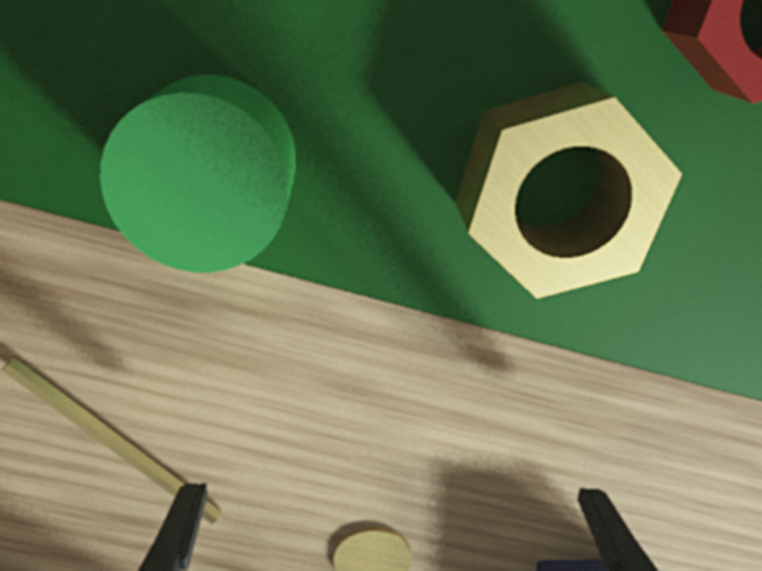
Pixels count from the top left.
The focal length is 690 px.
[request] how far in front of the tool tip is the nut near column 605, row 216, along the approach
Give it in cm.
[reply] 0.8 cm
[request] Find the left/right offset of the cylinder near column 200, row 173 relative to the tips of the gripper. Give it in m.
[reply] 0.040 m left
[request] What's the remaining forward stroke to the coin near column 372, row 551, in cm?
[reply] 1.7 cm
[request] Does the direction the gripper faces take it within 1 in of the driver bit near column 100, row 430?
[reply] no
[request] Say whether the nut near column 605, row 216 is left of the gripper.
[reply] no
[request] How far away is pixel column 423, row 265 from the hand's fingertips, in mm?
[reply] 58 mm
